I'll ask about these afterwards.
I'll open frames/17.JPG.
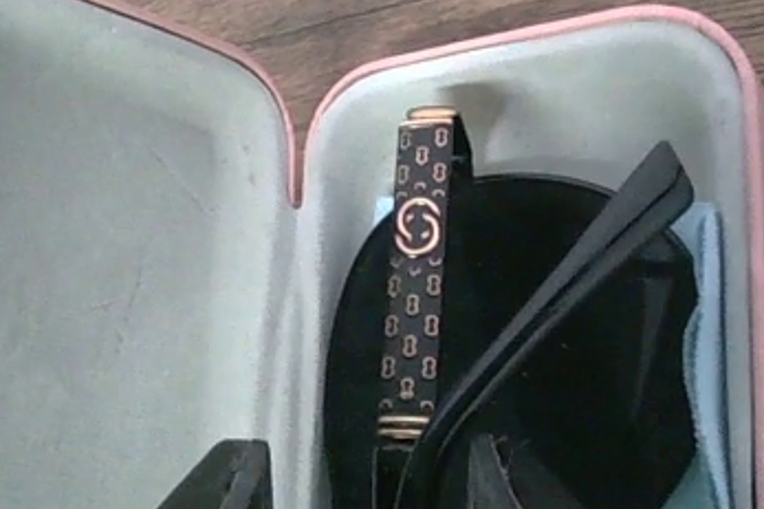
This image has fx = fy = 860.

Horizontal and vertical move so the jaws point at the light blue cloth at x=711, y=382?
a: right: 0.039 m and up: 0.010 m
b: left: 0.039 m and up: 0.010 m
a
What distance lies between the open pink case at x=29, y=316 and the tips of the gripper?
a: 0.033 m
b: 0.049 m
b
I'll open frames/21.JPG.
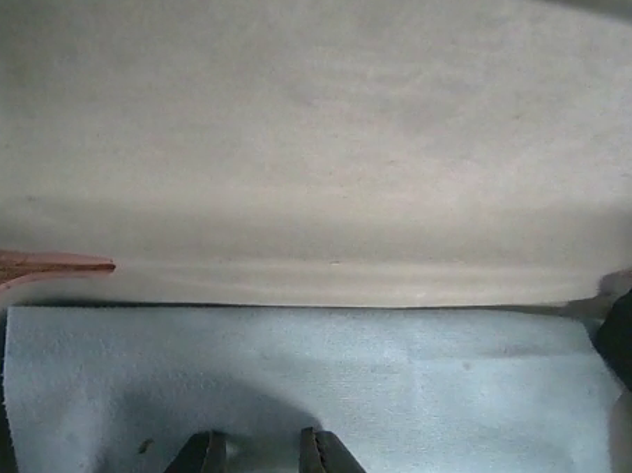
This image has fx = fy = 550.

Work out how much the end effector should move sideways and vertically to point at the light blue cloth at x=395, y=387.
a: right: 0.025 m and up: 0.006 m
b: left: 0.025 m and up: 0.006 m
a
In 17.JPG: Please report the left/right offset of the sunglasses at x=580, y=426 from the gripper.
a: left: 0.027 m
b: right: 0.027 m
b
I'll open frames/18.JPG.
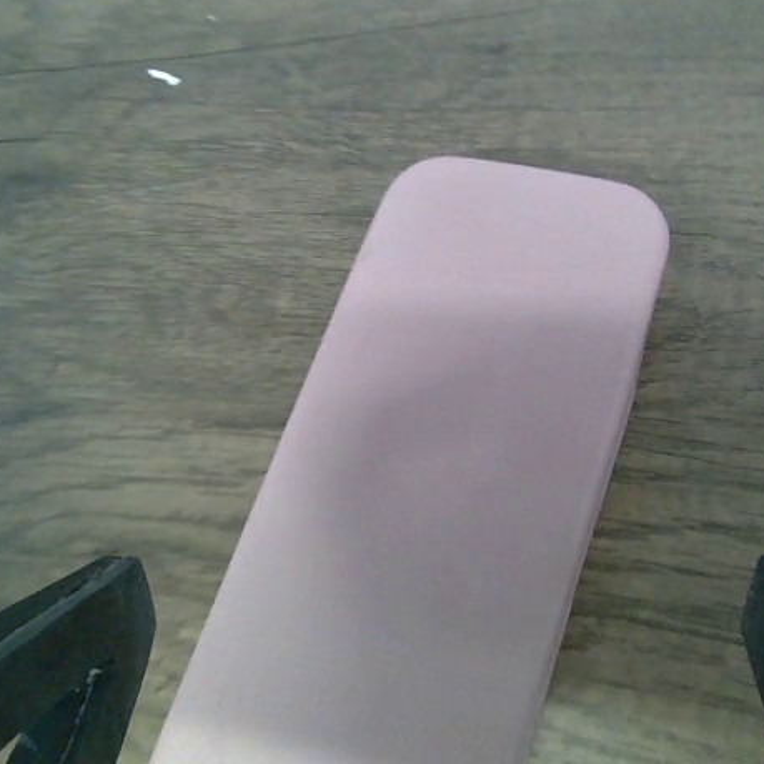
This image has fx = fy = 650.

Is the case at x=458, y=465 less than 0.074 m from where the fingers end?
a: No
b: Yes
b
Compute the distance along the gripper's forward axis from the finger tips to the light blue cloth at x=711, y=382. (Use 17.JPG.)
0.008 m
